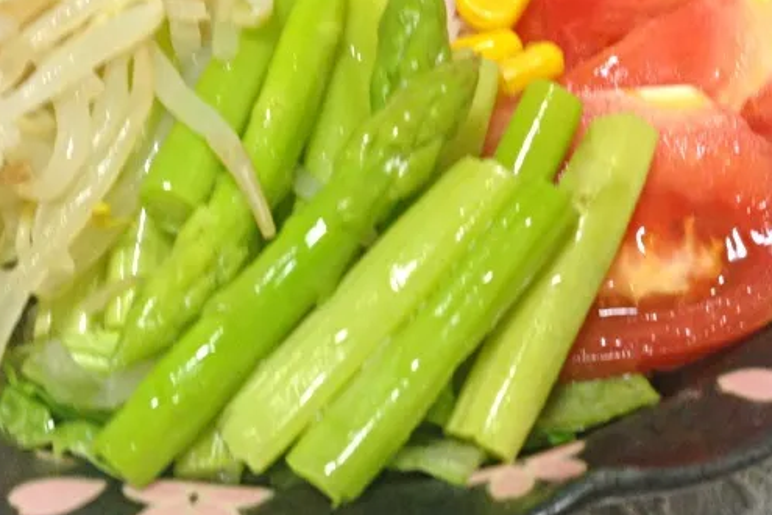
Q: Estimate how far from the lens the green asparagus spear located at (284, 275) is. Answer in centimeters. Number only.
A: 25.2
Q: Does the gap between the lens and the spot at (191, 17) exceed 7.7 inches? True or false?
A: True
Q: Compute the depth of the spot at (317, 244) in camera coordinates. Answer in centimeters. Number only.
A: 25.4
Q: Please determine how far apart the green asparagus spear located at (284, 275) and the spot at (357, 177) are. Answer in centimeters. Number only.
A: 2.0
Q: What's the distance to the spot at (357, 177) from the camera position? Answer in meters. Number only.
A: 0.259
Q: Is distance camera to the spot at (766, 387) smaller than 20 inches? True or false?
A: True
